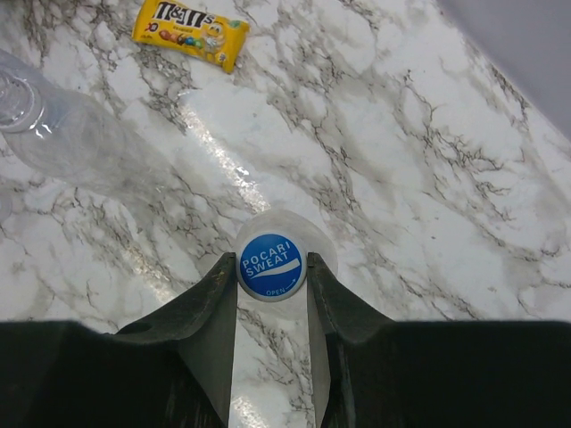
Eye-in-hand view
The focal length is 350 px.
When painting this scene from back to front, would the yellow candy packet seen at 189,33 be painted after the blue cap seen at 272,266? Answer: No
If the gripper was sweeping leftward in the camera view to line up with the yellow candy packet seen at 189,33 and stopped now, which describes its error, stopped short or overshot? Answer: Stopped short
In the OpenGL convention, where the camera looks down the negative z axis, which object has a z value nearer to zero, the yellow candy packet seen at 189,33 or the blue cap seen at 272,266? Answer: The blue cap
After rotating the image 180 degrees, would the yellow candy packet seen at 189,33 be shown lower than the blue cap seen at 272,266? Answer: Yes
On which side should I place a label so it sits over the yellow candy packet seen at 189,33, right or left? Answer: Left
